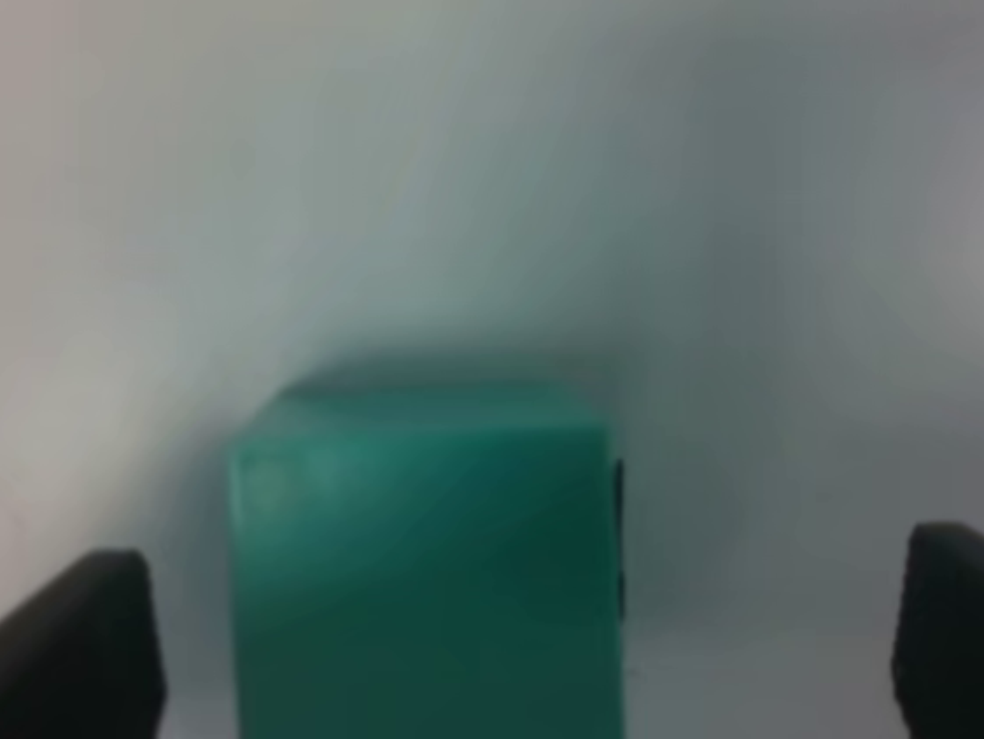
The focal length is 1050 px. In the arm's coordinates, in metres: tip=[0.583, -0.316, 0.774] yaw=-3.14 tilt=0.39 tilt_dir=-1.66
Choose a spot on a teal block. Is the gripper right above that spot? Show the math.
Teal block: at (426, 571)
Going straight down, the gripper lands at: (517, 596)
Offset right in the image ≈ -0.010 m
Offset up in the image ≈ 0.006 m
Image right, in the arm's axes = (cos(yaw), sin(yaw)) = (cos(-3.14), sin(-3.14)) = (-1.000, -0.002)
Image up, in the arm's axes = (-sin(yaw), cos(yaw)) = (0.002, -1.000)
Move = offset right × image right + offset up × image up = -0.010 × (-1.000, -0.002) + 0.006 × (0.002, -1.000) = (0.010, -0.006) m
New position = tip + move = (0.583, -0.316) + (0.010, -0.006) = (0.593, -0.322) m
Distance to move = √(0.010² + (-0.006)²) = 0.012 m
Lined up (within 0.02 m)? 0.012 < 0.02, so yes
